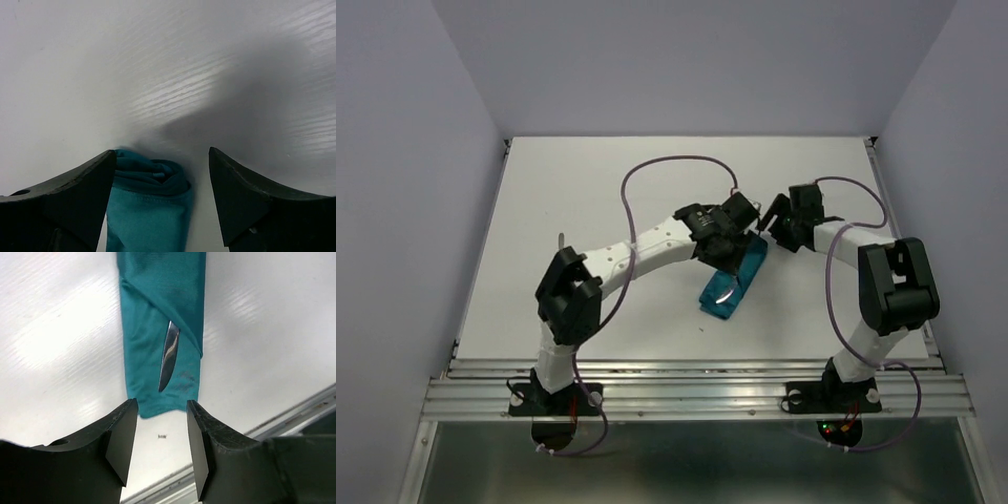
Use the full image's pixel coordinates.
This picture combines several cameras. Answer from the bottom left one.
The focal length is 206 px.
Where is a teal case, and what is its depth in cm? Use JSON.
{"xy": [160, 299], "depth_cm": 20.5}
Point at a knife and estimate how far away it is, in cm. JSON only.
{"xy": [168, 357], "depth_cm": 24.1}
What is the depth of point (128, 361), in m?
0.230
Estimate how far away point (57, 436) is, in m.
0.274
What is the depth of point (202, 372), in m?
0.264
